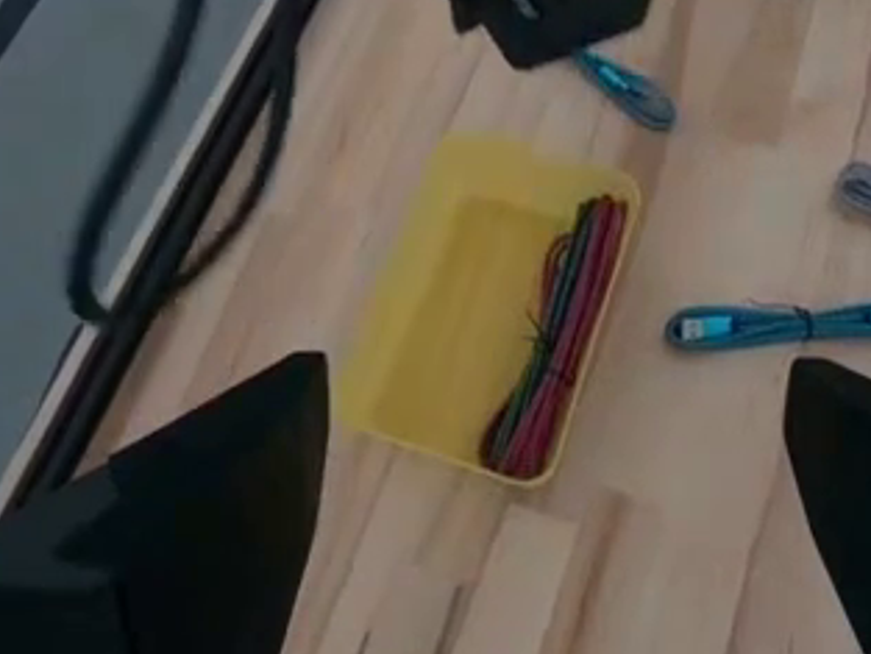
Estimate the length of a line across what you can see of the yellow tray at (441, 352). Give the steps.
Actual size: about 20.2 cm
Edge pixels: (438, 453), (536, 158)
Size in pixels = sqrt((536 - 438)^2 + (453 - 158)^2) = 311 px
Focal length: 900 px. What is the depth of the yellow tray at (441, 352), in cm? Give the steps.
Depth = focal length * actual size / size in pixels = 900 * 20.2 / 311 = 58.5 cm
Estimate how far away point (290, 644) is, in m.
0.493
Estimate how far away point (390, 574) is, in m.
0.504
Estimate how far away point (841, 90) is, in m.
0.606
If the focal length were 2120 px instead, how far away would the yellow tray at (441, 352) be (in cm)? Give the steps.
Depth = focal length * actual size / size in pixels = 2120 * 20.2 / 311 = 137.7 cm
